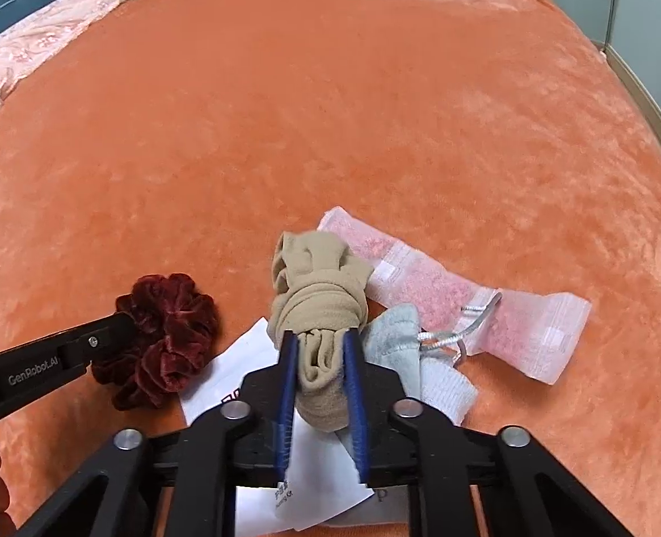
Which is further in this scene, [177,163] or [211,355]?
[177,163]

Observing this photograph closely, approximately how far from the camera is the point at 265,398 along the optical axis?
0.287ft

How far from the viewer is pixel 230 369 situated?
178 millimetres

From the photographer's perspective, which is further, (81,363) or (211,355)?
(211,355)

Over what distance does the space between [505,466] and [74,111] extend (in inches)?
24.69

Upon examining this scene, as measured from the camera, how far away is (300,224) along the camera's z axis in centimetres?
22.8

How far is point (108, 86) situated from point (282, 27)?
290mm

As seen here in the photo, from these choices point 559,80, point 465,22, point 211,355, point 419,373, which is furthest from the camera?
point 465,22

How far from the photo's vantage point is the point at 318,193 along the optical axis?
0.240 meters

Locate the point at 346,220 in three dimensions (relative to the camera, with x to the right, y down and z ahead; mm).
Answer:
(10, -29, 214)

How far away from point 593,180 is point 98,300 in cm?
38.8

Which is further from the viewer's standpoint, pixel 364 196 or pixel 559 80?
pixel 559 80

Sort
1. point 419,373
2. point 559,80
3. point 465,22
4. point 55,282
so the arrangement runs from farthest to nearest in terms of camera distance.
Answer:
point 465,22
point 559,80
point 55,282
point 419,373

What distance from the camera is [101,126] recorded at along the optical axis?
35.1cm

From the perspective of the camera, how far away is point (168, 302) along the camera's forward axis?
0.616ft

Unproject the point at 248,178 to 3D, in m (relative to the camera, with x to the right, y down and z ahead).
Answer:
(-0.062, -0.068, 0.256)

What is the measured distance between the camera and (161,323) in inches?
7.41

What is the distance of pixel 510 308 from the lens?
0.500 feet

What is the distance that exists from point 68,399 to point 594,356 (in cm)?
33.1

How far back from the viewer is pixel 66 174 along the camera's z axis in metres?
0.313

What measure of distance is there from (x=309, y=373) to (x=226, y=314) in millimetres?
104

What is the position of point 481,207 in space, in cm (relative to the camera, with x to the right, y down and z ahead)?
(10.0, -4.0, 21.6)

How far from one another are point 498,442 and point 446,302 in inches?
4.75
